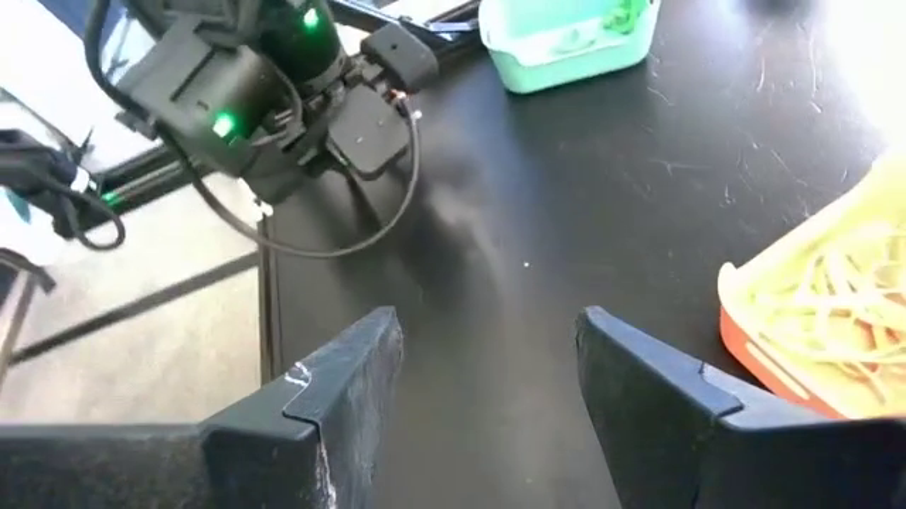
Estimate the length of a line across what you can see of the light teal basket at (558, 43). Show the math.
True size: about 14.7 cm
Edge pixels: (486, 46), (650, 46)
Size in the image = 650 - 486 = 164 px
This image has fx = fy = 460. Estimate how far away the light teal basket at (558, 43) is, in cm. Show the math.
Distance = focal length * true size / size in the image = 460 * 14.7 / 164 = 41.2 cm
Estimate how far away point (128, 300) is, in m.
1.786
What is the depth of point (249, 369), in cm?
141.9
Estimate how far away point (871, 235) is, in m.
0.265
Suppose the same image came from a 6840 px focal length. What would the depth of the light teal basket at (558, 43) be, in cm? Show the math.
Distance = focal length * true size / size in the image = 6840 * 14.7 / 164 = 613.1 cm
